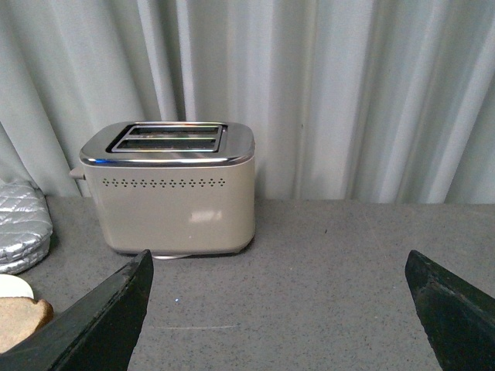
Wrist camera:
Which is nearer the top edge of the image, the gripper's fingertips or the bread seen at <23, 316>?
the gripper's fingertips
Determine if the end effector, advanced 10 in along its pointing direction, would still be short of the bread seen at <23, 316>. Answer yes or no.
no
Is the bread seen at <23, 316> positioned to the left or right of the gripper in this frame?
left
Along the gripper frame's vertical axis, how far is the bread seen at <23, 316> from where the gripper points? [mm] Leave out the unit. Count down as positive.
255
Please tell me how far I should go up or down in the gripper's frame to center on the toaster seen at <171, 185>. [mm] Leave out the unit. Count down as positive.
136
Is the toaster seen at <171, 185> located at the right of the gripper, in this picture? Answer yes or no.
no
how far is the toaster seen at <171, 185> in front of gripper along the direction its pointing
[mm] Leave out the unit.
291
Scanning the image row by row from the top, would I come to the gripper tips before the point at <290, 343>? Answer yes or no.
yes
